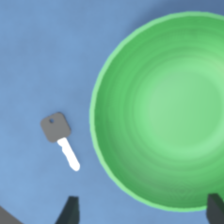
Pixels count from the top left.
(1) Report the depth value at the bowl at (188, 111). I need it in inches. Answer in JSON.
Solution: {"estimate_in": 9.4}
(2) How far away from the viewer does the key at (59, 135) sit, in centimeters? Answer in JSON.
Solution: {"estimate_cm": 24.8}
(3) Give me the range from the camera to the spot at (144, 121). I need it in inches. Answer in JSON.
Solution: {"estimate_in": 9.5}
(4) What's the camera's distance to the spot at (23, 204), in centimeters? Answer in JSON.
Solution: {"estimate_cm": 26.6}
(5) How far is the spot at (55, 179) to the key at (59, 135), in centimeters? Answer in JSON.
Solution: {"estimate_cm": 4.4}
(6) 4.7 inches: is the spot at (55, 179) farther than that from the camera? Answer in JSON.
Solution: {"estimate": true}
